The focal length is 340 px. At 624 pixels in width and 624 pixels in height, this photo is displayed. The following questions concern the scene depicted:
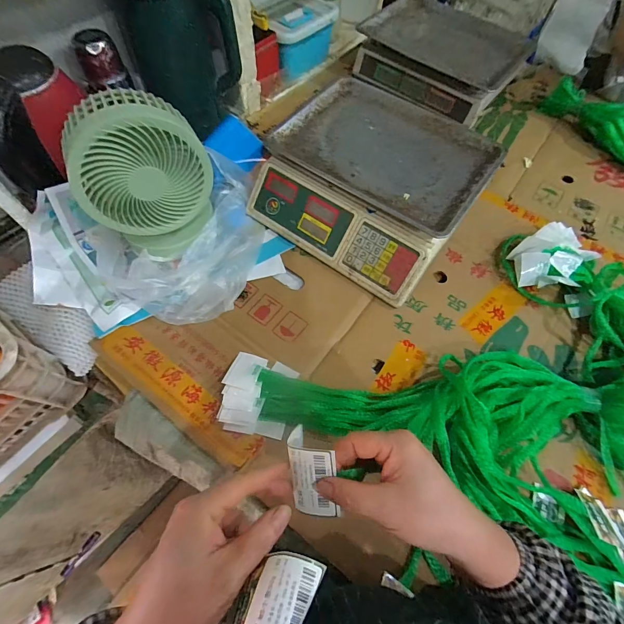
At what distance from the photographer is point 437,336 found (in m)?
0.530

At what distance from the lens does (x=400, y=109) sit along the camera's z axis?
0.606 m

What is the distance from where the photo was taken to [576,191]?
67.8cm

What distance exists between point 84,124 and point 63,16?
0.312 meters

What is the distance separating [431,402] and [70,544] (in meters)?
1.005

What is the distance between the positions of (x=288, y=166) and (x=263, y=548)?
1.716 ft

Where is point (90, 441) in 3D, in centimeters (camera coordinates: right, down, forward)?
(-43.8, 25.7, 66.9)

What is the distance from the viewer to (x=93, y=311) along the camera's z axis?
514 millimetres

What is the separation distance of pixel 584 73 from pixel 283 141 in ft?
2.849

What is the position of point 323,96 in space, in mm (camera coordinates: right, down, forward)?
(20, -389, 612)

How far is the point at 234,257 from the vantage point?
0.563 metres

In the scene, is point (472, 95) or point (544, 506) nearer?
point (544, 506)

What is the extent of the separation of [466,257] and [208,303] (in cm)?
44.5

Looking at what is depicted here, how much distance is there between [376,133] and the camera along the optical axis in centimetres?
58.6

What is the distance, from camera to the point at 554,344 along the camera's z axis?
1.717ft

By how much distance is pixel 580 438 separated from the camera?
46.2cm

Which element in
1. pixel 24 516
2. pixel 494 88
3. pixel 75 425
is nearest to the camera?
pixel 75 425

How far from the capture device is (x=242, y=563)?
0.737ft

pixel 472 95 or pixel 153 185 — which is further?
pixel 472 95

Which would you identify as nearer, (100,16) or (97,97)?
(97,97)

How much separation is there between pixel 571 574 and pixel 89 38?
84.1 centimetres

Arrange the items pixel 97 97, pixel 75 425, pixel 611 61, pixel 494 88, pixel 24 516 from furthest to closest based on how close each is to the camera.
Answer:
pixel 611 61
pixel 494 88
pixel 24 516
pixel 75 425
pixel 97 97

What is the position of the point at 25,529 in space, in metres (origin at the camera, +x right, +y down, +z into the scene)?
(-0.557, 0.422, 0.657)
